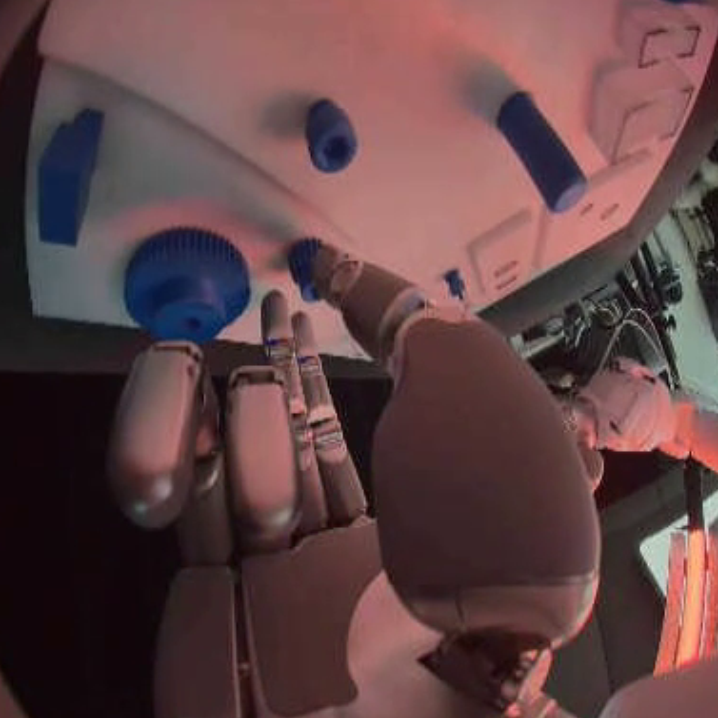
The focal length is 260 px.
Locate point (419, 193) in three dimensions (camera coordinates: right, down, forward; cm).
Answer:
(2.8, -6.2, 10.8)

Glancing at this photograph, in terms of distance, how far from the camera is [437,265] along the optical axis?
0.586 feet

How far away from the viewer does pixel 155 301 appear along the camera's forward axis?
3.63 inches

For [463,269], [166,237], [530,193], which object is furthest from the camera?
[463,269]

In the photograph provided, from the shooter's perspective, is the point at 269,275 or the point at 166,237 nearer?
the point at 166,237

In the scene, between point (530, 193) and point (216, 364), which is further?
point (216, 364)

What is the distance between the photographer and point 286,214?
104mm

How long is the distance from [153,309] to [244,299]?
0.148 feet

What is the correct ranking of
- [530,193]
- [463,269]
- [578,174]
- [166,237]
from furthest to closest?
[463,269] > [530,193] > [166,237] > [578,174]

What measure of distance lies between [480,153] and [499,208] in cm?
5.5

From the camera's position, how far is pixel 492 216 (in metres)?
0.140

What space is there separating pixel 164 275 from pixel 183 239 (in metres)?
0.015

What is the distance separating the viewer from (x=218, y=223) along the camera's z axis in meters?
0.094

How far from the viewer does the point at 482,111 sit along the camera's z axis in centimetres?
7.2

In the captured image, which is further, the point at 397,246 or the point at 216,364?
the point at 216,364

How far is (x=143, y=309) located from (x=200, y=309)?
0.030m

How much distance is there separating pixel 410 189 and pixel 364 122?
0.041 metres

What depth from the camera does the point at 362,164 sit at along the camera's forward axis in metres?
0.085

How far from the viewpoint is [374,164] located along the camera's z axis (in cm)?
8.6

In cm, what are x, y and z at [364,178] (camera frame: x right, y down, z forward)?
(0.2, -5.6, 9.1)

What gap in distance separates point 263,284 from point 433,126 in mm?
107

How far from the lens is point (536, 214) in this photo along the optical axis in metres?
0.148

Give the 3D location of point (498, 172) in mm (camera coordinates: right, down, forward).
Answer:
(68, -76, 104)
